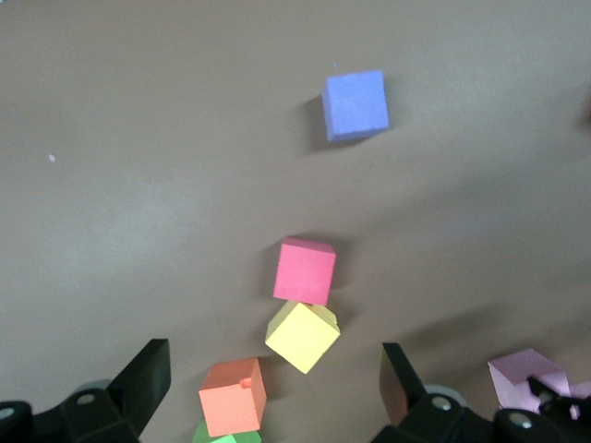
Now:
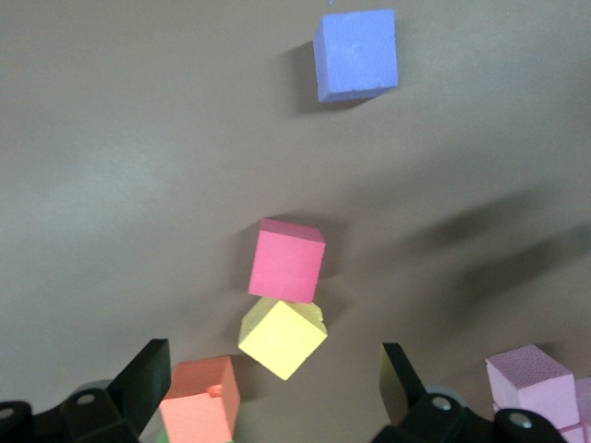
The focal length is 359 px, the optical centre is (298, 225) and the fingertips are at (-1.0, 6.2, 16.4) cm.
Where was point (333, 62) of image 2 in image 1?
[337, 110]
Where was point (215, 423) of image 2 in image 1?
[246, 411]
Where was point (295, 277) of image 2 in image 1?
[311, 282]
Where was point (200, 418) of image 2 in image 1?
[234, 407]
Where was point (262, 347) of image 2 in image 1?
[285, 344]
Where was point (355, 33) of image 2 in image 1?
[352, 89]
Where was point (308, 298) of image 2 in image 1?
[323, 300]
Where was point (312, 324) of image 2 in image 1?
[327, 323]
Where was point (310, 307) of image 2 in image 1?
[326, 311]
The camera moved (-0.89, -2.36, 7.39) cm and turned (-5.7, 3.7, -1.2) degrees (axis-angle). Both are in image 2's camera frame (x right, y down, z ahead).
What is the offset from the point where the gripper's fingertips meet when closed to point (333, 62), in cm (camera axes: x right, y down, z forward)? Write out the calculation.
Same point in image 1: (337, 110)
Lens distortion: small, but the parallax is too slight for a reliable depth
Estimated depth ≈ 28.7 cm
Right of the camera = (x - centre x) * depth / focal length = (333 - 298) * 28.7 / 359 = 2.8 cm
Down from the camera = (y - centre y) * depth / focal length = (62 - 225) * 28.7 / 359 = -13.0 cm
Offset = (right, down, depth) - fingertips = (2.8, -13.0, 28.7) - (-1.0, 6.2, 16.4) = (3.8, -19.2, 12.3) cm
Would the fingertips close on that exact spot? no
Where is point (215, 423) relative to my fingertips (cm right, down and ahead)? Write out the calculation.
Same point in image 1: (246, 411)
Lens distortion: small
Without the rotation = (246, 411) rotated by (5.7, -3.7, 1.2) degrees = (222, 368)
Disparity in y = 368 - 423 = -55 px
Pixels from centre = 368 - 225 = 143 px
Depth = (focal length * move down - pixels from centre * move ahead) / disparity = (359 * (-2.36) - 143 * 7.39) / (-55) = (-847.24 - 1056.77) / (-55) = -1904.01 / (-55) = 34.6 cm
Right of the camera ≈ -8.1 cm
Down from the camera ≈ 19.2 cm
Offset = (right, down, depth) - fingertips = (-8.1, 19.2, 34.6) - (-1.0, 6.2, 16.4) = (-7.1, 13.0, 18.2) cm
Would the fingertips close on that exact spot? no
